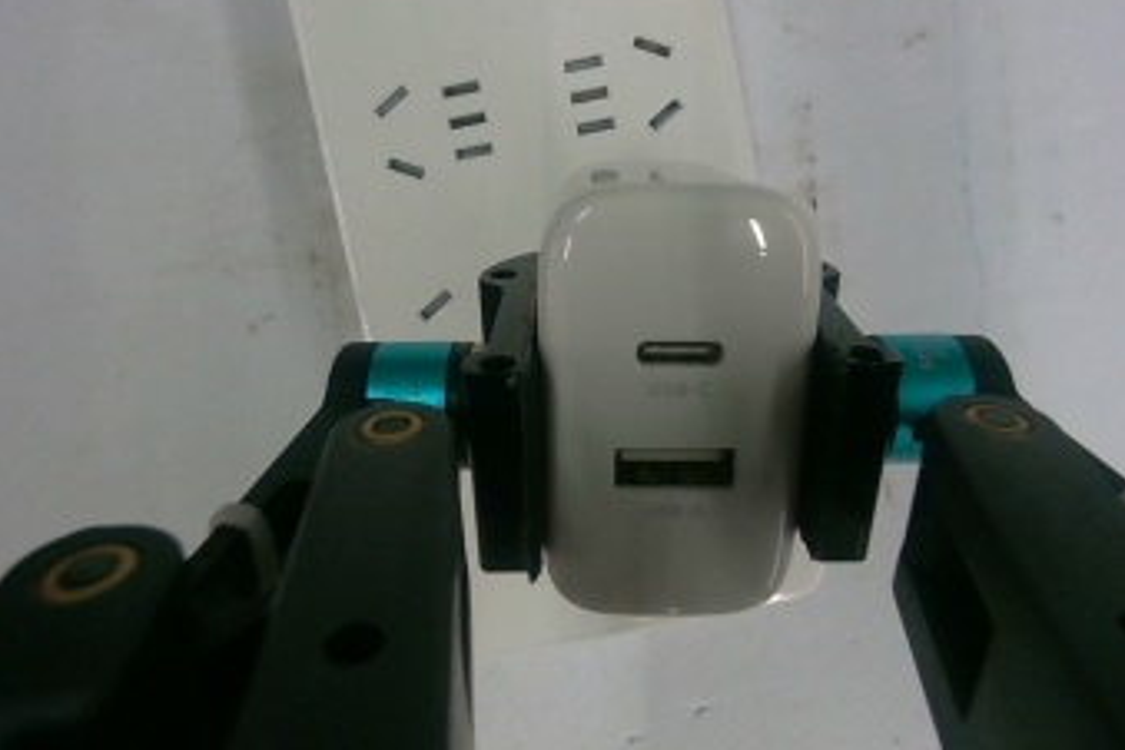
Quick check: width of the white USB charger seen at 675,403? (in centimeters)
3.3
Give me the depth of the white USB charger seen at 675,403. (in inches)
3.6
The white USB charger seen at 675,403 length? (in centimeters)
5.8
